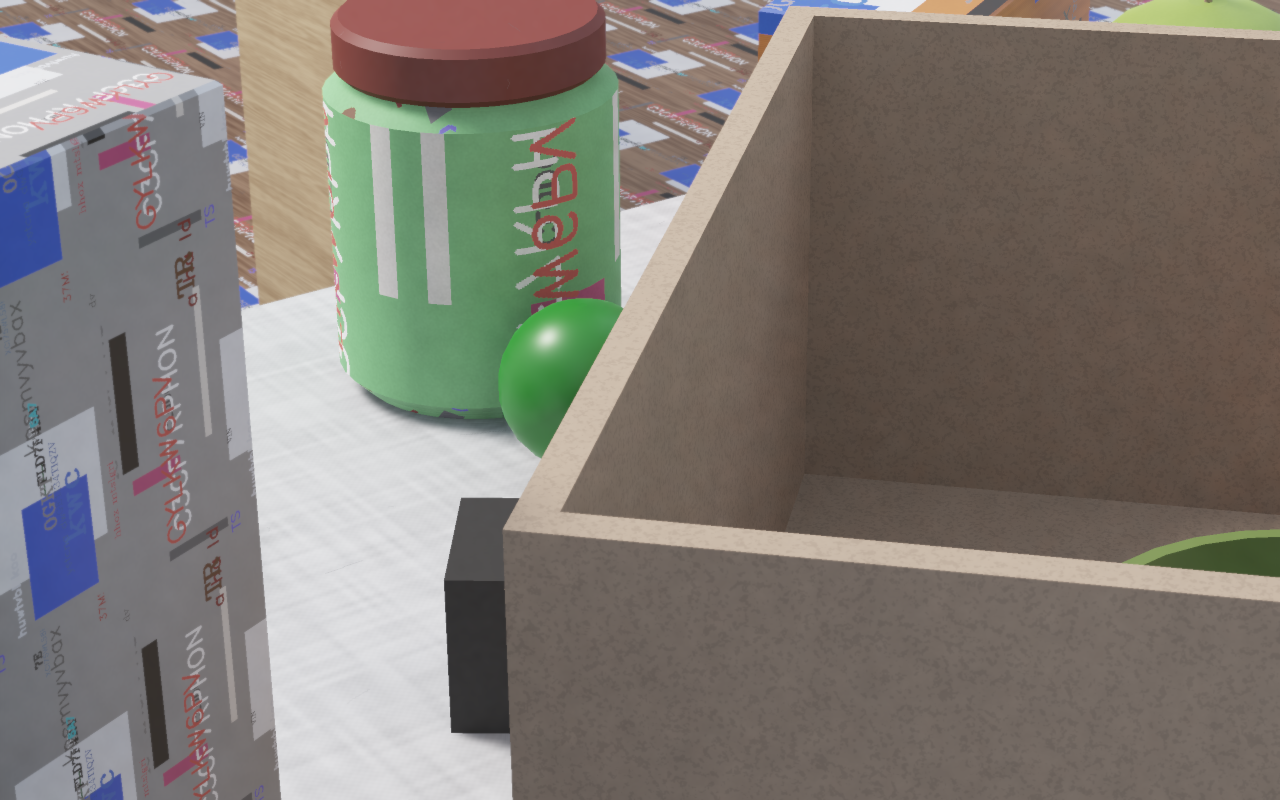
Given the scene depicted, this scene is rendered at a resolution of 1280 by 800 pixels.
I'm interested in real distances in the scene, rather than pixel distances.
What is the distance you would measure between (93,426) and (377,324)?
30.0 cm

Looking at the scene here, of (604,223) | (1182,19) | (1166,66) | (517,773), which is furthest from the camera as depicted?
(1182,19)

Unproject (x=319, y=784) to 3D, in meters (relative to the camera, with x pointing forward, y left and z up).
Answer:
(0.521, 0.065, -0.078)

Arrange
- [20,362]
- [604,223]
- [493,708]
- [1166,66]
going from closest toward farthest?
[20,362] < [493,708] < [1166,66] < [604,223]

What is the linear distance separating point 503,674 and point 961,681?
18.7 centimetres

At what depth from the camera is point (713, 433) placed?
1.631 ft

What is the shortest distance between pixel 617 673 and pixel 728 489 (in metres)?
0.152

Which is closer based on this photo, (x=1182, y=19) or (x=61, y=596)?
(x=61, y=596)

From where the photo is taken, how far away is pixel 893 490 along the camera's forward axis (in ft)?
2.064

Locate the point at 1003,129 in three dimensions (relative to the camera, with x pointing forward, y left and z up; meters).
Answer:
(0.590, -0.083, 0.062)

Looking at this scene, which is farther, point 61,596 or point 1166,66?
point 1166,66

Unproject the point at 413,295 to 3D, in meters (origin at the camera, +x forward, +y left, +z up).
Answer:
(0.656, 0.058, 0.027)

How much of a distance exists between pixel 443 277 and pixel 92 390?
28.9 centimetres

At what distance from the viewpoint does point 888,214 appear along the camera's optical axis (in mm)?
604

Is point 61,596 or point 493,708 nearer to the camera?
point 61,596

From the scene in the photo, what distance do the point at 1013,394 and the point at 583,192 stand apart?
122mm

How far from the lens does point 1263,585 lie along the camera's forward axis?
13.73 inches

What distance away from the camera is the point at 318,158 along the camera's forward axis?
2.487 m

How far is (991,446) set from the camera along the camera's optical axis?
624 millimetres

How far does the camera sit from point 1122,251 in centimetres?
59.6

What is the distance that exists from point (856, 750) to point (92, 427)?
0.118 metres

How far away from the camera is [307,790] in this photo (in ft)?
1.704

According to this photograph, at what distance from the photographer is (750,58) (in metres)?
3.442
